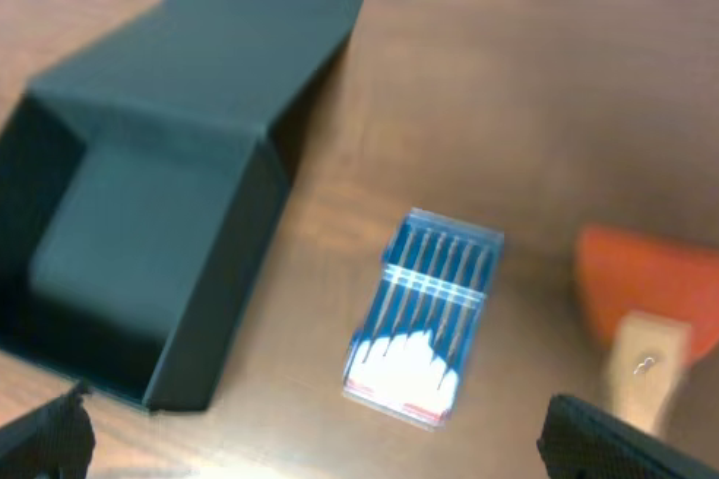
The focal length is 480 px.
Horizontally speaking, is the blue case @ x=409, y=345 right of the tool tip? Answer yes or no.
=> Yes.
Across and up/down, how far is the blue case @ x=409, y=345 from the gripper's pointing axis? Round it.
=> Go 6 centimetres to the right and 11 centimetres down.
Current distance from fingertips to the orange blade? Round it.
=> 30 centimetres, roughly.
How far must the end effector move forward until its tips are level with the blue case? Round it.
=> Around 20 centimetres to go.
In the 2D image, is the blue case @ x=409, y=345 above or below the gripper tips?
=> In the 2D image, the blue case @ x=409, y=345 is above the gripper tips.
